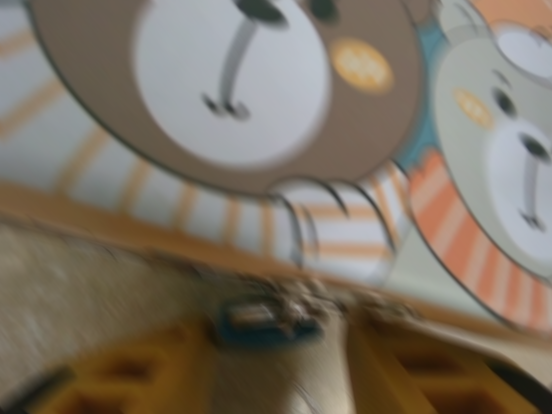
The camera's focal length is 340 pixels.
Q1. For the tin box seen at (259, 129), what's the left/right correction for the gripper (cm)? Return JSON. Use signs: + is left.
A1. {"left_cm": 0.2}

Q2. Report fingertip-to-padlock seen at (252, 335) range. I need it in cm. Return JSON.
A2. {"value_cm": 1.1}

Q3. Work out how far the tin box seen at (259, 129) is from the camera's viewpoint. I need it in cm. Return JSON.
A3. {"value_cm": 4.2}

